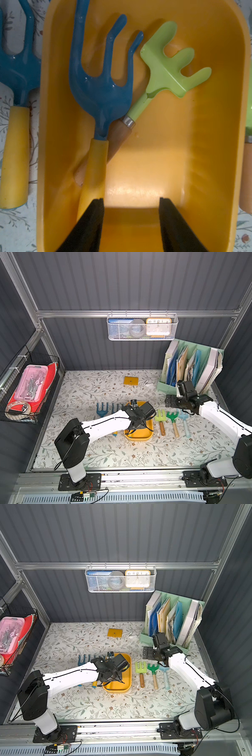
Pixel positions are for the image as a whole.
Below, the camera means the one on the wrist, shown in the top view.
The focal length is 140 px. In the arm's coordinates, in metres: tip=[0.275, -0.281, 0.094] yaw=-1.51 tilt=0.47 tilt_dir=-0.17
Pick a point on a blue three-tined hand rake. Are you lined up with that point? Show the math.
Blue three-tined hand rake: pixel (102, 87)
Where the gripper would land: (121, 168)
Error right in the image ~ -0.020 m
Error up in the image ~ 0.082 m
Image right, in the arm's axes = (cos(yaw), sin(yaw)) = (cos(-1.51), sin(-1.51)) = (0.061, -0.998)
Image up, in the arm's axes = (-sin(yaw), cos(yaw)) = (0.998, 0.061)
Move = error right * image right + error up * image up = -0.020 * (0.061, -0.998) + 0.082 * (0.998, 0.061) = (0.081, 0.025) m
New position = tip + move = (0.275, -0.281) + (0.081, 0.025) = (0.356, -0.256) m
Length of the move = sqrt(0.081**2 + 0.025**2) = 0.085 m
Lined up (within 0.02 m)? 0.085 >= 0.02, so no
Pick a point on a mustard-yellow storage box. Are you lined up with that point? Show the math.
Mustard-yellow storage box: pixel (222, 108)
Where the gripper would land: (121, 168)
Error right in the image ~ 0.099 m
Error up in the image ~ 0.066 m
Image right, in the arm's axes = (cos(yaw), sin(yaw)) = (cos(-1.51), sin(-1.51)) = (0.061, -0.998)
Image up, in the arm's axes = (-sin(yaw), cos(yaw)) = (0.998, 0.061)
Move = error right * image right + error up * image up = 0.099 * (0.061, -0.998) + 0.066 * (0.998, 0.061) = (0.072, -0.095) m
New position = tip + move = (0.275, -0.281) + (0.072, -0.095) = (0.347, -0.376) m
Length of the move = sqrt(0.072**2 + (-0.095)**2) = 0.119 m
Lined up (within 0.02 m)? 0.119 >= 0.02, so no
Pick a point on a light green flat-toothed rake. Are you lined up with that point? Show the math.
Light green flat-toothed rake: pixel (167, 72)
Where the gripper would land: (121, 168)
Error right in the image ~ 0.052 m
Error up in the image ~ 0.106 m
Image right, in the arm's axes = (cos(yaw), sin(yaw)) = (cos(-1.51), sin(-1.51)) = (0.061, -0.998)
Image up, in the arm's axes = (-sin(yaw), cos(yaw)) = (0.998, 0.061)
Move = error right * image right + error up * image up = 0.052 * (0.061, -0.998) + 0.106 * (0.998, 0.061) = (0.109, -0.045) m
New position = tip + move = (0.275, -0.281) + (0.109, -0.045) = (0.384, -0.326) m
Length of the move = sqrt(0.109**2 + (-0.045)**2) = 0.118 m
Lined up (within 0.02 m)? 0.118 >= 0.02, so no
